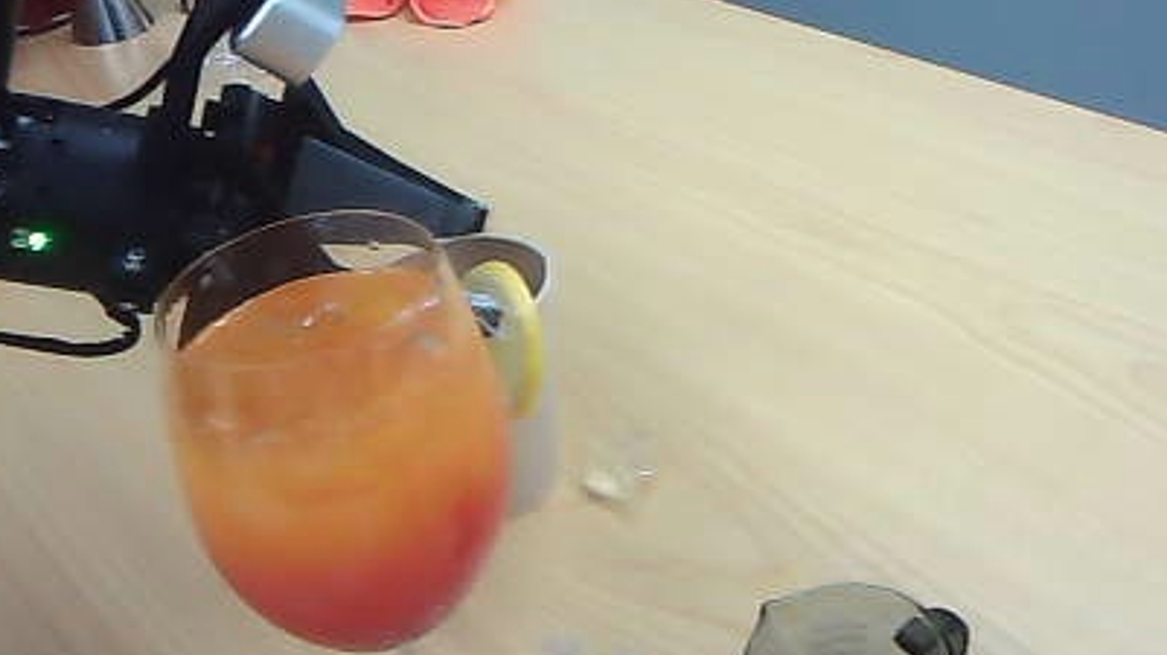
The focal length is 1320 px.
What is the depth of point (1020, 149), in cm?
72.8
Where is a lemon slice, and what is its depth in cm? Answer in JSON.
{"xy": [519, 324], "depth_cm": 45.2}
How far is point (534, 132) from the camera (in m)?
0.803
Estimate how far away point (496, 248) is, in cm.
51.7
